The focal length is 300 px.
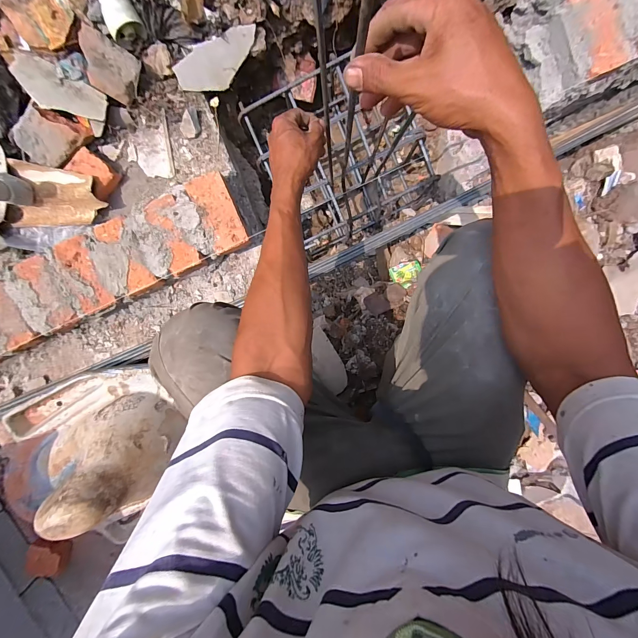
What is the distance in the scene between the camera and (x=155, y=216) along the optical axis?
61.2 centimetres

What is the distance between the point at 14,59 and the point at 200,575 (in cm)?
93.7

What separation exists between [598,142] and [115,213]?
1219 mm

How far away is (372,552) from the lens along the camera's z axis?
20.9 cm

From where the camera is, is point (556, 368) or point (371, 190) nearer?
point (556, 368)

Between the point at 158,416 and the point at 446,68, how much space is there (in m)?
0.680

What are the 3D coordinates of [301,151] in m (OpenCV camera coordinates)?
(-0.023, -0.217, 0.385)

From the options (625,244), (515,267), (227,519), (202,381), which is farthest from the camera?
(625,244)

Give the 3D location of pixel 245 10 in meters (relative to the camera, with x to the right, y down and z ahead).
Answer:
(-0.152, -0.632, 0.612)

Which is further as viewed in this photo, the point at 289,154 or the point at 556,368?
the point at 289,154

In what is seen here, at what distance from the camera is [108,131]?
0.639 meters

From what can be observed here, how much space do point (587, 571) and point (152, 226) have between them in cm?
74.9

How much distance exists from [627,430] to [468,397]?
0.148 m

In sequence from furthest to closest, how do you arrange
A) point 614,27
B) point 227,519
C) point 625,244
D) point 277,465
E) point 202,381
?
point 625,244
point 614,27
point 202,381
point 277,465
point 227,519

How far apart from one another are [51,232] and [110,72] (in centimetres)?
36.5

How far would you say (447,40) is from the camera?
0.206 m

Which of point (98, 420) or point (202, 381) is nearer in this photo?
point (202, 381)

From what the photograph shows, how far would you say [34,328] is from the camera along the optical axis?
2.073 ft

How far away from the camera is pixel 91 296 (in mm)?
630

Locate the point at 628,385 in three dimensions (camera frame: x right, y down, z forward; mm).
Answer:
(255, 55, 245)

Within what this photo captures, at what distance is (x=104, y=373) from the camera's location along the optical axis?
61.4 centimetres

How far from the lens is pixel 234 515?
7.46 inches

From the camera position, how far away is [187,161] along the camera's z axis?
2.192 feet
